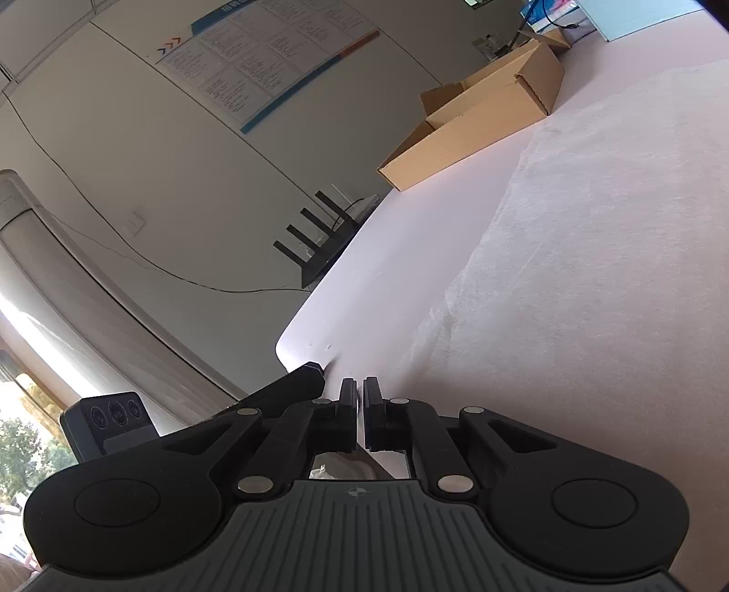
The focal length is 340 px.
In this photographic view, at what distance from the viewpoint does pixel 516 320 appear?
141 mm

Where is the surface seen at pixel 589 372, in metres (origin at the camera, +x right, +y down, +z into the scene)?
(0.080, 0.023, 0.094)

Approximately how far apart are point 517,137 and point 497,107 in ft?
0.122

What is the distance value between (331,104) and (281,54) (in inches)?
16.25

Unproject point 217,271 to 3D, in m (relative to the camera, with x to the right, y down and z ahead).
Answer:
(-0.584, -0.142, 1.372)

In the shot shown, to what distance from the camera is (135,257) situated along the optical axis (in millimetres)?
1236

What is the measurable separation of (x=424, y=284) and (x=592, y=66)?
0.344 m

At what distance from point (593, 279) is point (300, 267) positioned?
4.596 ft

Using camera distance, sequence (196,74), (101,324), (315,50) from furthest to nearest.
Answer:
(315,50), (196,74), (101,324)

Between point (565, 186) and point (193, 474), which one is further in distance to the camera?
point (565, 186)

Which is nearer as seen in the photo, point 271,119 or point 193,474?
point 193,474

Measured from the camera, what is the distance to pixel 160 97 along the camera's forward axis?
1.211 m

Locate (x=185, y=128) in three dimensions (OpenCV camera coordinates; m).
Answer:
(-0.776, -0.815, 1.276)

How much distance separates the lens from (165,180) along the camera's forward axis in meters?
1.264

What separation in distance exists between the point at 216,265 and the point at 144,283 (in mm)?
335

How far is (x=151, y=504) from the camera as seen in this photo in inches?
1.75

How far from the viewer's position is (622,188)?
0.126 meters

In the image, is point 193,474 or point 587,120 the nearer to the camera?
point 193,474

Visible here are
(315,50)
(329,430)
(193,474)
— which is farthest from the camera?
(315,50)

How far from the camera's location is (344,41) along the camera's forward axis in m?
1.524

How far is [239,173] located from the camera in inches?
54.55

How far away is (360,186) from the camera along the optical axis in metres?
1.591

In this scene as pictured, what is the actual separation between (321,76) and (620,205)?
181.3 centimetres
